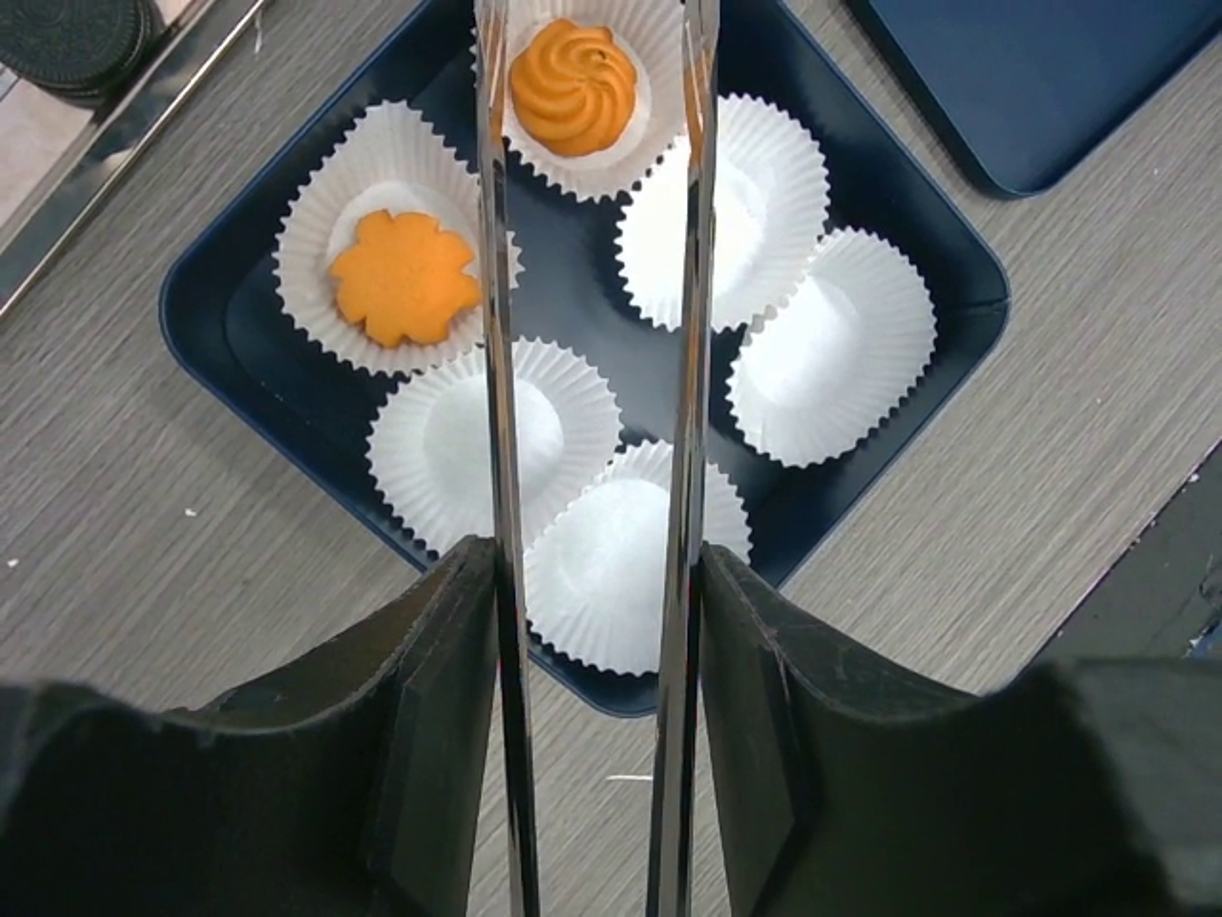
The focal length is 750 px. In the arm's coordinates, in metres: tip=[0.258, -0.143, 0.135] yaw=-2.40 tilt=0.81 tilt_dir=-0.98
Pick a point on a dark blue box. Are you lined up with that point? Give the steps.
Dark blue box: pixel (201, 316)
Going straight down, the gripper lands at: (551, 495)
Error right in the image ≈ -0.101 m
Error up in the image ≈ 0.054 m
Image right, in the arm's axes = (cos(yaw), sin(yaw)) = (cos(-2.40), sin(-2.40)) = (-0.737, -0.675)
Image up, in the arm's axes = (-sin(yaw), cos(yaw)) = (0.675, -0.737)
Move = error right × image right + error up × image up = -0.101 × (-0.737, -0.675) + 0.054 × (0.675, -0.737) = (0.111, 0.028) m
Target = tip + move = (0.258, -0.143) + (0.111, 0.028) = (0.369, -0.115) m
Length of the move = √(0.111² + 0.028²) = 0.114 m
Lined up (within 0.02 m)? 0.114 ≥ 0.02, so no
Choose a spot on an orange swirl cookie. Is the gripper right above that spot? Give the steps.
Orange swirl cookie: pixel (573, 86)
Going straight down, the gripper lands at: (551, 495)
Error right in the image ≈ 0.008 m
Error up in the image ≈ 0.130 m
Image right, in the arm's axes = (cos(yaw), sin(yaw)) = (cos(-2.40), sin(-2.40)) = (-0.737, -0.675)
Image up, in the arm's axes = (-sin(yaw), cos(yaw)) = (0.675, -0.737)
Move = error right × image right + error up × image up = 0.008 × (-0.737, -0.675) + 0.130 × (0.675, -0.737) = (0.082, -0.101) m
Target = tip + move = (0.258, -0.143) + (0.082, -0.101) = (0.340, -0.244) m
Length of the move = √(0.082² + (-0.101)²) = 0.130 m
Lined up (within 0.02 m)? 0.130 ≥ 0.02, so no
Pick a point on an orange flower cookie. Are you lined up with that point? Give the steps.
Orange flower cookie: pixel (401, 277)
Going straight down, the gripper lands at: (551, 495)
Error right in the image ≈ -0.046 m
Error up in the image ≈ 0.068 m
Image right, in the arm's axes = (cos(yaw), sin(yaw)) = (cos(-2.40), sin(-2.40)) = (-0.737, -0.675)
Image up, in the arm's axes = (-sin(yaw), cos(yaw)) = (0.675, -0.737)
Move = error right × image right + error up × image up = -0.046 × (-0.737, -0.675) + 0.068 × (0.675, -0.737) = (0.080, -0.019) m
Target = tip + move = (0.258, -0.143) + (0.080, -0.019) = (0.338, -0.162) m
Length of the move = √(0.080² + (-0.019)²) = 0.082 m
Lined up (within 0.02 m)? 0.082 ≥ 0.02, so no
